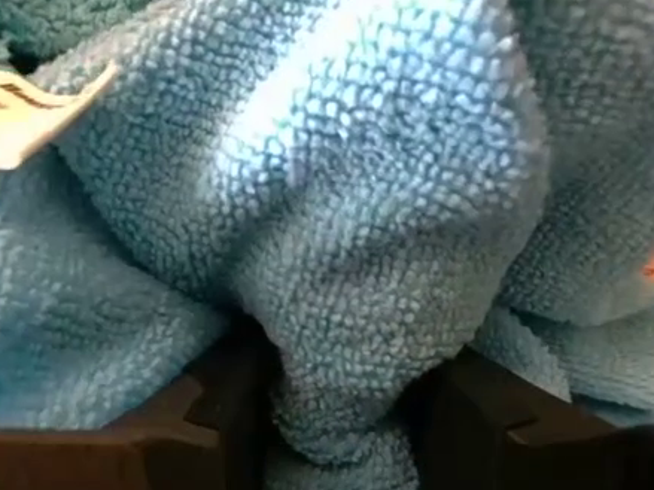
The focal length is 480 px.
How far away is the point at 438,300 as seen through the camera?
77 mm

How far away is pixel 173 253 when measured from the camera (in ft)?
0.267

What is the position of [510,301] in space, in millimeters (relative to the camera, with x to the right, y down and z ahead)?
(37, 11, 99)

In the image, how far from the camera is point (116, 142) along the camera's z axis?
0.249ft

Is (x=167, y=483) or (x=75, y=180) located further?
(x=75, y=180)

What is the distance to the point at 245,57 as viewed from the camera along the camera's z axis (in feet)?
0.246

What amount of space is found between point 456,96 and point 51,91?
0.062 m

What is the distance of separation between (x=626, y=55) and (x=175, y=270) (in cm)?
7.9

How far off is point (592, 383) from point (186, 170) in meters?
0.096

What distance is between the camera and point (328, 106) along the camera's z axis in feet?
0.227

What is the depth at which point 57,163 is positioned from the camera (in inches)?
3.03

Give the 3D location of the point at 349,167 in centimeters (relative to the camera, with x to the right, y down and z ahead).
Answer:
(0.3, -1.2, 7.3)

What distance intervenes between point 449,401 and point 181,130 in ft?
0.197

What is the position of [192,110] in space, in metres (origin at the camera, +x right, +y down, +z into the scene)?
(-0.022, -0.021, 0.076)

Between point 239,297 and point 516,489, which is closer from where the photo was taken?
point 516,489

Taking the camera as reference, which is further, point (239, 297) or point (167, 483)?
point (239, 297)

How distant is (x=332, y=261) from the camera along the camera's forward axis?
7.5cm

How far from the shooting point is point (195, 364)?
76 millimetres

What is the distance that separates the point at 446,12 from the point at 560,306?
0.210 ft

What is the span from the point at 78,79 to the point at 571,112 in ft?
0.258

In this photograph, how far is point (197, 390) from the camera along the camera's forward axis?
67mm
